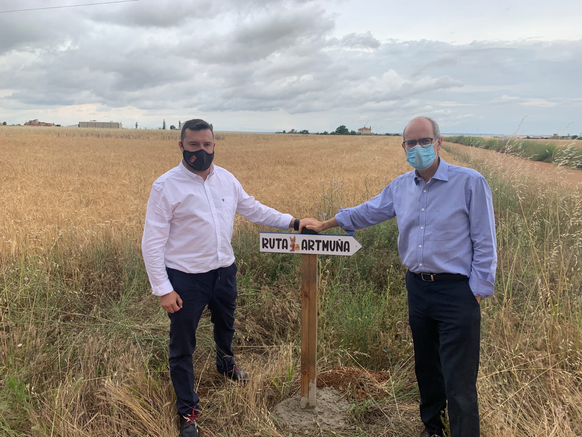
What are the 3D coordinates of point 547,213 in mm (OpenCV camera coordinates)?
(3831, -73, 5574)

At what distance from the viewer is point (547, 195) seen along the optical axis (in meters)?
6.38

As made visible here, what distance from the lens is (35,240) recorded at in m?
4.99

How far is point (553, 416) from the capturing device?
2.44 metres

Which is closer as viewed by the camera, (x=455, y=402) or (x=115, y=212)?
(x=455, y=402)

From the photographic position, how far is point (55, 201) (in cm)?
711

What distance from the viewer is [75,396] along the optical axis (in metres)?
2.69

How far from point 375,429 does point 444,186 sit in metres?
1.77

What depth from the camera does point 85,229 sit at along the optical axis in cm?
551

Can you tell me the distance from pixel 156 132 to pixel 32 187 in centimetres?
6781

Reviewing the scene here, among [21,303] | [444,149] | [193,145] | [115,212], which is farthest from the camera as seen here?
[444,149]

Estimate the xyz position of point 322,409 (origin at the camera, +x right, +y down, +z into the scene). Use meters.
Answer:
(0.24, 1.45, 2.83)

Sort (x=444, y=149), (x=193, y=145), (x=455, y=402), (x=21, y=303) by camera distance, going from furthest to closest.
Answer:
1. (x=444, y=149)
2. (x=21, y=303)
3. (x=193, y=145)
4. (x=455, y=402)

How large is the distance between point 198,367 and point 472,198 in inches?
105

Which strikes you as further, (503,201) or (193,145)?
(503,201)

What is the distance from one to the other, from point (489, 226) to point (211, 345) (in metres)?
2.61

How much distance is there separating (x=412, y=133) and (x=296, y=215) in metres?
4.49

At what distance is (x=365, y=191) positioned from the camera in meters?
8.42

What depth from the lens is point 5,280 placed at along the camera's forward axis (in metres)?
4.01

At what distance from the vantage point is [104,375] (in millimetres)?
3084

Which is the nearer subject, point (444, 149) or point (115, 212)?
point (115, 212)

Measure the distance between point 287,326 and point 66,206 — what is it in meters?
5.55

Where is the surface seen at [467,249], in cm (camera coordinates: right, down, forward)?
(104, 18, 221)
